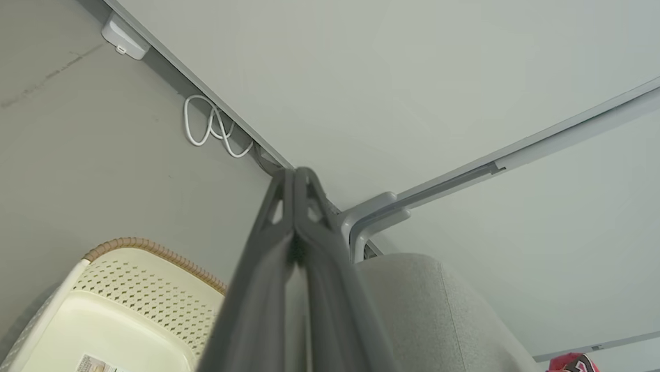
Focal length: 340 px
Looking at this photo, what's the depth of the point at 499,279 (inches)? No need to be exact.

47 in

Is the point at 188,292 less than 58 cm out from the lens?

yes

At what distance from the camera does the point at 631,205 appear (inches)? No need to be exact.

36 in

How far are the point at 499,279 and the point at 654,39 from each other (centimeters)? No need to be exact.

80 cm

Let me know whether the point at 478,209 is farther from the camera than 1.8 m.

no

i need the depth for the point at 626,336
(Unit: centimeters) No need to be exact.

137 cm

